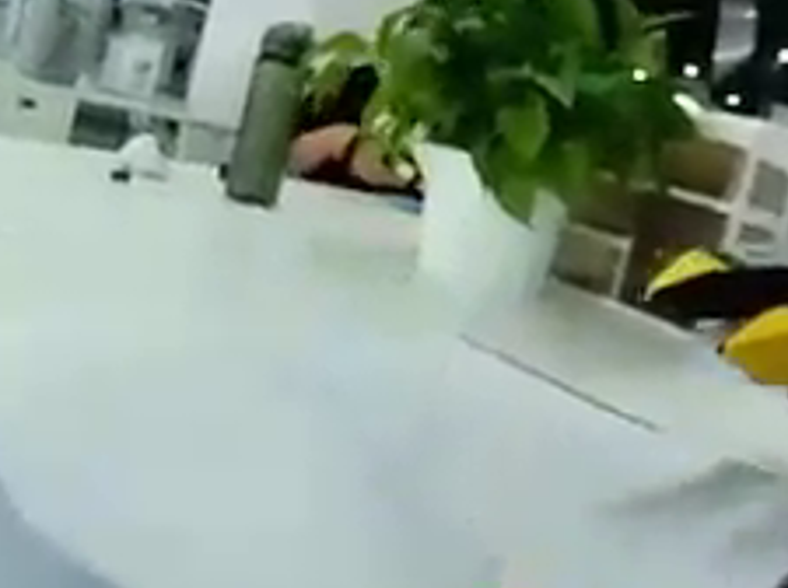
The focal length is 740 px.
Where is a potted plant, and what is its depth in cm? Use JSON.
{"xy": [523, 85], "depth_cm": 61.0}
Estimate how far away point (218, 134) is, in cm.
326.3
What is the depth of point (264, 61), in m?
0.897
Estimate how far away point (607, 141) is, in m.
0.634
